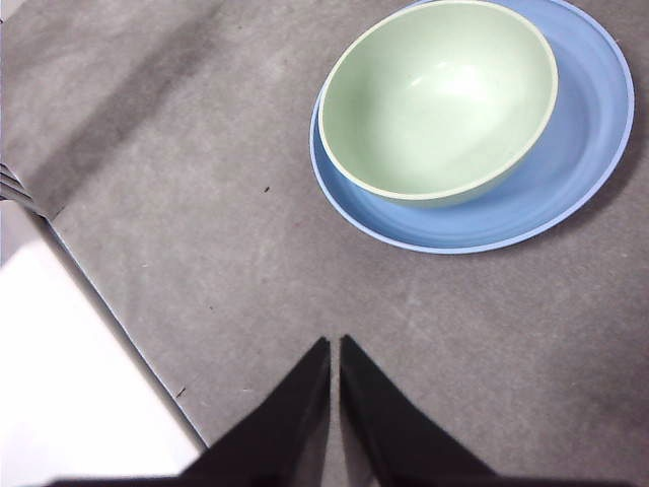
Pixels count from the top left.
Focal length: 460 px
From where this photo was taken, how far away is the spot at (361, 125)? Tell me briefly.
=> The camera is separated from the spot at (361, 125) by 0.327 meters.
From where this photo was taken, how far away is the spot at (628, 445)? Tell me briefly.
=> The camera is separated from the spot at (628, 445) by 0.225 meters.
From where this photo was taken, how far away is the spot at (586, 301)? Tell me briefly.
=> The camera is separated from the spot at (586, 301) by 0.252 meters.
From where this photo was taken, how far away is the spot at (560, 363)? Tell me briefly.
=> The camera is separated from the spot at (560, 363) by 0.247 meters.
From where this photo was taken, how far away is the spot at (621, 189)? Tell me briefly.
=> The camera is separated from the spot at (621, 189) by 0.268 meters.
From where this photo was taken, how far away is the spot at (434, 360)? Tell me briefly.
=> The camera is separated from the spot at (434, 360) by 0.269 meters.
